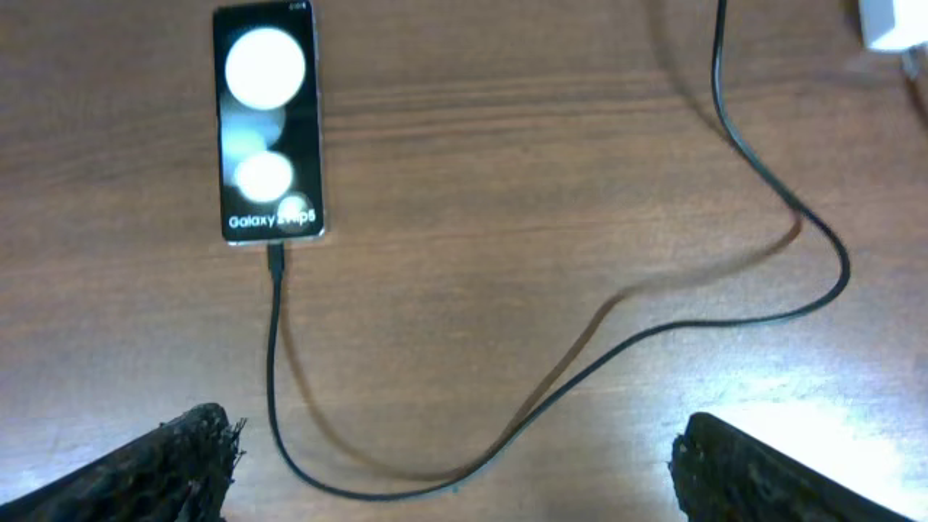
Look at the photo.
Does the white adapter need to move down or up in the image so that it reaches the phone?
down
To bring the phone to the white adapter, should the robot move it toward the left or the right side of the image?
right
If we drive the gripper forward 6 inches, do the fingertips go past the point where they'd be even with the white adapter?
no
